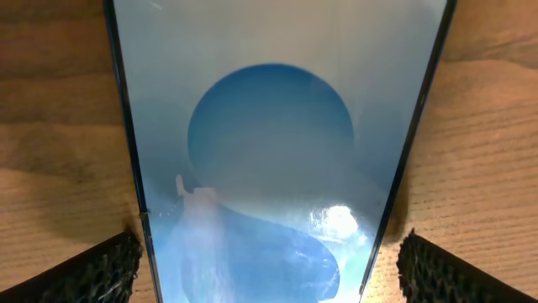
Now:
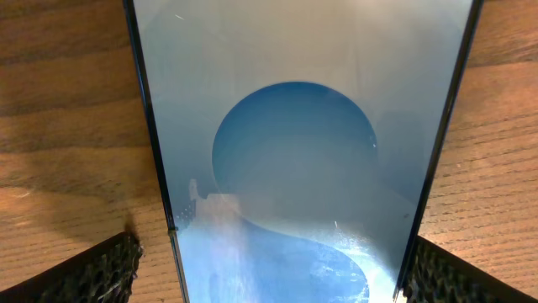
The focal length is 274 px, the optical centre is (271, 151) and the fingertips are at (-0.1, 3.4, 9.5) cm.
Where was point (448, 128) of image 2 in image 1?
[420, 120]
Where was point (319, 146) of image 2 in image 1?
[296, 131]
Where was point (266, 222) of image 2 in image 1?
[242, 207]
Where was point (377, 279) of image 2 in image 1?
[348, 265]
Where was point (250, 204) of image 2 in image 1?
[227, 190]
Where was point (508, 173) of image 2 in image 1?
[472, 166]
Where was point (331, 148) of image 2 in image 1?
[308, 135]
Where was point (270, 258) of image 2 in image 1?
[244, 244]
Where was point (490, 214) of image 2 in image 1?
[455, 204]
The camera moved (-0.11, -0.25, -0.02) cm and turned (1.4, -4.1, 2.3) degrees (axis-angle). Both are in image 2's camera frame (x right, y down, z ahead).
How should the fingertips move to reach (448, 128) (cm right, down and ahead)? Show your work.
Same point in image 1: (420, 120)
Lens distortion: small
With the camera's turn undone = (420, 120) rotated by (-1.4, 4.1, -2.3) degrees = (445, 119)
Shift in y = 119 - 128 = -9 px, too small to triangulate
Depth by eye ≈ 7.7 cm
Right of the camera = (x - centre x) × depth / focal length = (448 - 271) × 7.7 / 274 = 5.0 cm
Down from the camera = (y - centre y) × depth / focal length = (128 - 151) × 7.7 / 274 = -0.6 cm
Offset = (right, down, depth) - fingertips = (5.0, -0.6, 7.7) - (-0.1, 3.4, 9.5) = (5.1, -4.0, -1.8) cm
Between the fingers? no
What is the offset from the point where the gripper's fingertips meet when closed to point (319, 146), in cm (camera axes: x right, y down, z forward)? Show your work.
Same point in image 1: (296, 131)
Lens distortion: small, but there's too little parallax to triangulate reliably
Depth by eye ≈ 7.6 cm
Right of the camera = (x - centre x) × depth / focal length = (319 - 271) × 7.6 / 274 = 1.3 cm
Down from the camera = (y - centre y) × depth / focal length = (146 - 151) × 7.6 / 274 = -0.1 cm
Offset = (right, down, depth) - fingertips = (1.3, -0.1, 7.6) - (-0.1, 3.4, 9.5) = (1.4, -3.5, -1.9) cm
Between the fingers? no
